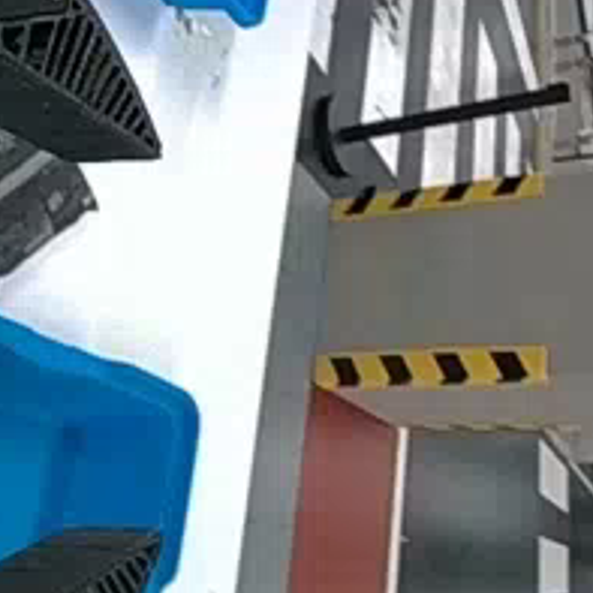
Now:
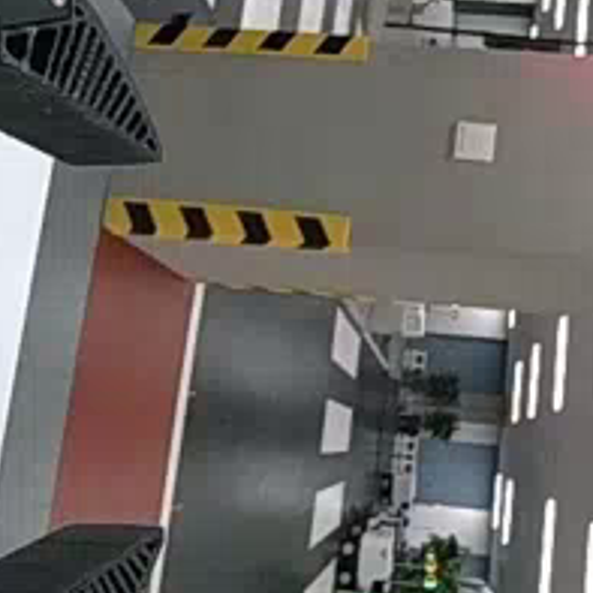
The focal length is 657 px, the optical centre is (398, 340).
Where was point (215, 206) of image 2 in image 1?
[412, 351]
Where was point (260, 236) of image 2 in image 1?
[458, 375]
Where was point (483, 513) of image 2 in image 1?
out of view
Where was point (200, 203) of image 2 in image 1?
[397, 350]
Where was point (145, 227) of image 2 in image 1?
[351, 379]
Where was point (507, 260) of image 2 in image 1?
out of view
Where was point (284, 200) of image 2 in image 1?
[477, 339]
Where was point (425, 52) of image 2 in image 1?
out of view
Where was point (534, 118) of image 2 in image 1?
out of view
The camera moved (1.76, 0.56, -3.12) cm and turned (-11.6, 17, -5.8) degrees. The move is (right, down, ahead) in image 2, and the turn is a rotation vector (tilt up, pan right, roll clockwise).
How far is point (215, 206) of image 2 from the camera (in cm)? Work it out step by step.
In image 1: (412, 351)
Lens distortion: small
With the camera's turn undone = (412, 351) rotated by (11.6, -17, 5.8) degrees = (216, 205)
Disparity in x = 216 - 215 = 1 px, too small to triangulate
Depth ≈ 205.8 cm
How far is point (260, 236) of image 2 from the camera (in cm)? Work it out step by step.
In image 1: (458, 375)
Lens distortion: small
With the camera's turn undone = (458, 375) rotated by (11.6, -17, 5.8) degrees = (263, 236)
Disparity in x = 263 - 260 = 3 px, too small to triangulate
Depth ≈ 207.1 cm
